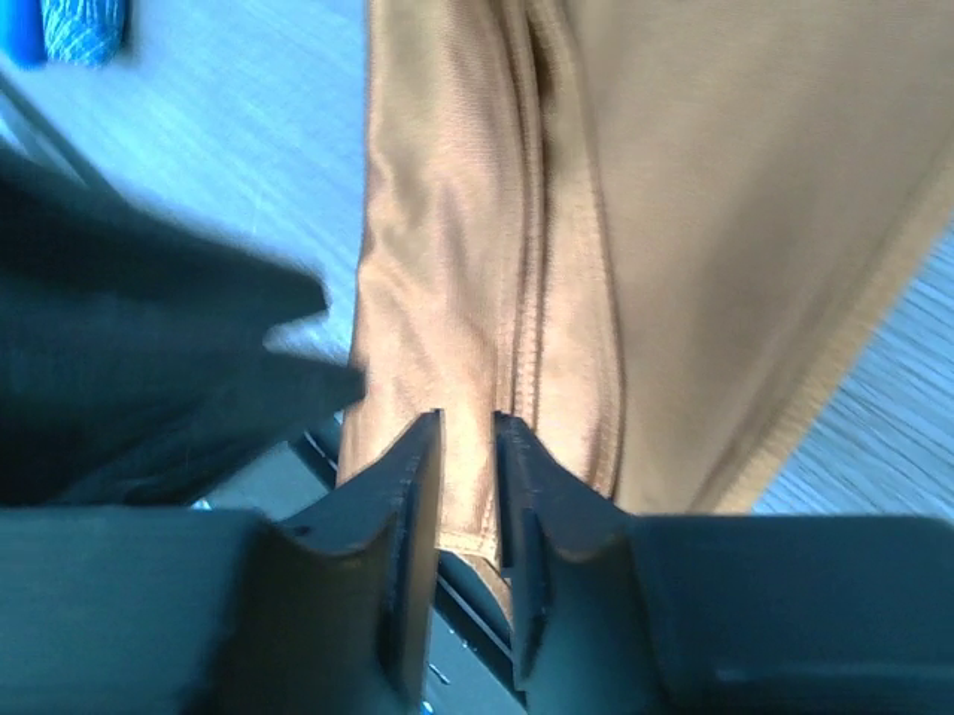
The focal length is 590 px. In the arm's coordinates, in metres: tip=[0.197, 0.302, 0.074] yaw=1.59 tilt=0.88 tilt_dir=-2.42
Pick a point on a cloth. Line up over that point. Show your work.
Cloth: pixel (644, 207)
Where the gripper would land: (572, 380)
Offset right in the image ≈ 0.019 m
Offset up in the image ≈ 0.055 m
Image right, in the arm's axes = (cos(yaw), sin(yaw)) = (cos(1.59), sin(1.59)) = (-0.019, 1.000)
Image up, in the arm's axes = (-sin(yaw), cos(yaw)) = (-1.000, -0.019)
Move = offset right × image right + offset up × image up = 0.019 × (-0.019, 1.000) + 0.055 × (-1.000, -0.019) = (-0.055, 0.018) m
Goal = tip + move = (0.197, 0.302) + (-0.055, 0.018) = (0.142, 0.320) m
Length of the move = √((-0.055)² + 0.018²) = 0.058 m
Lined up before the move (within 0.02 m)? 0.058 ≥ 0.02, so no
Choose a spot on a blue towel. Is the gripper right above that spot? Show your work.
Blue towel: pixel (81, 29)
Where the gripper would land: (572, 380)
Offset right in the image ≈ -0.278 m
Offset up in the image ≈ 0.143 m
Image right, in the arm's axes = (cos(yaw), sin(yaw)) = (cos(1.59), sin(1.59)) = (-0.019, 1.000)
Image up, in the arm's axes = (-sin(yaw), cos(yaw)) = (-1.000, -0.019)
Move = offset right × image right + offset up × image up = -0.278 × (-0.019, 1.000) + 0.143 × (-1.000, -0.019) = (-0.138, -0.281) m
Goal = tip + move = (0.197, 0.302) + (-0.138, -0.281) = (0.059, 0.021) m
Length of the move = √((-0.138)² + (-0.281)²) = 0.313 m
Lined up (within 0.02 m)? 0.313 ≥ 0.02, so no
